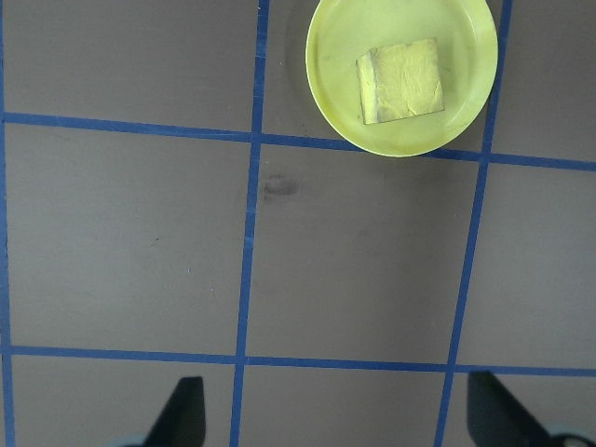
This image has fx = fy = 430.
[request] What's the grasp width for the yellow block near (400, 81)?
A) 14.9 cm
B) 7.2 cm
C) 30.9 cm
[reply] B
